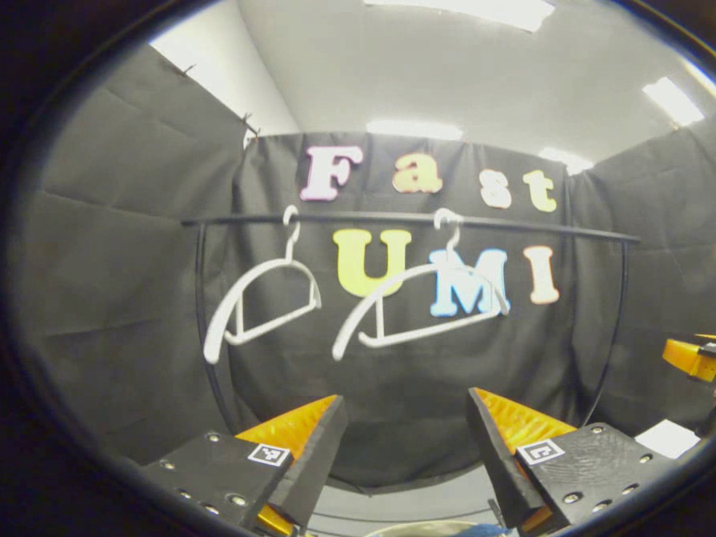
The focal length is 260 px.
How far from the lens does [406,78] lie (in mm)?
1811

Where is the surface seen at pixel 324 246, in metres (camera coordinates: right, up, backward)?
(-0.145, 0.103, -1.079)

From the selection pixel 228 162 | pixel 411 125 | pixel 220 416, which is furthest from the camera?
pixel 411 125

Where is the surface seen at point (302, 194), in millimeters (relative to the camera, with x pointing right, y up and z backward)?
(-271, 393, -1144)

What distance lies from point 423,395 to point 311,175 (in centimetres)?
122.0

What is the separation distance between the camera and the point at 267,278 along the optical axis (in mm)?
1045

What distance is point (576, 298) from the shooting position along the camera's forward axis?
3.044 ft

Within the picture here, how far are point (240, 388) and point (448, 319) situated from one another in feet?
3.270

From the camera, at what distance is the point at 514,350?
3.108ft

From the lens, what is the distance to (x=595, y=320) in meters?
0.781

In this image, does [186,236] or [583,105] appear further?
[583,105]

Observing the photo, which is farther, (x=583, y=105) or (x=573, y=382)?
(x=583, y=105)

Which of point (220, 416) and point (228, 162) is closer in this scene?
point (220, 416)

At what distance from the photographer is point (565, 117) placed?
5.071 ft

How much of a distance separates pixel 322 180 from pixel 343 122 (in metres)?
2.291

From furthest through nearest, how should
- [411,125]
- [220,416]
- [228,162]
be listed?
1. [411,125]
2. [228,162]
3. [220,416]

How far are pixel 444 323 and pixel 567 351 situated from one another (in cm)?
77.0

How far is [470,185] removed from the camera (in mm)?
1072

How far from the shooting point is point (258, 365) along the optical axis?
3.160 feet

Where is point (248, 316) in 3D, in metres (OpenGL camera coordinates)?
(-0.477, -0.230, -1.011)

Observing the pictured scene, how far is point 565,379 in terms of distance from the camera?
3.016 feet

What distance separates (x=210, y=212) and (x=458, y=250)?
1130mm

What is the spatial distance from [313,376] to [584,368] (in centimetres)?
127.9
